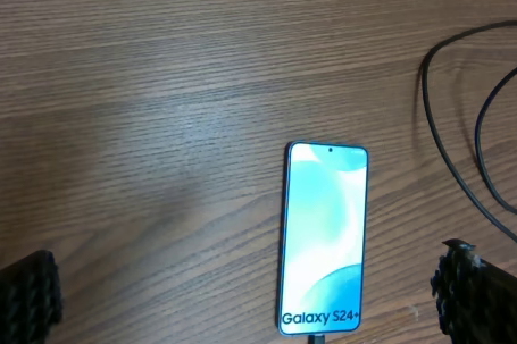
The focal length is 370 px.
If the end effector travels 100 mm straight along where it's pointed, does it stop short of the phone at (325,179)?
Answer:
Yes.
Would you say the phone at (325,179) is left or right of the gripper?
Answer:
Right.
